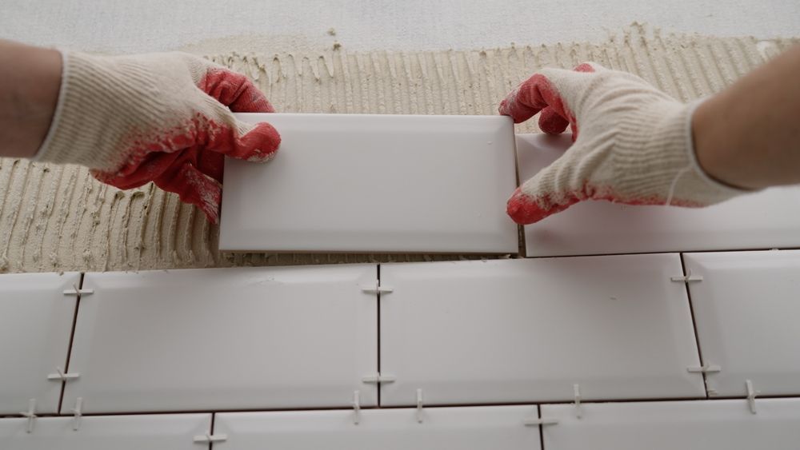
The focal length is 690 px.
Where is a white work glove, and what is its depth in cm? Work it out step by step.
Position in the image: (156, 121)
Endpoints: (58, 109), (278, 138)
Size in the image = sqrt((278 - 58)**2 + (138 - 109)**2) = 222 px
Actual size ~ 14.5 cm
Depth = focal length * actual size / size in the image = 690 * 14.5 / 222 = 45.1 cm
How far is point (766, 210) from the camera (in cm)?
50.8
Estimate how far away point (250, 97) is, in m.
0.533
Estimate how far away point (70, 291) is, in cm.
50.1
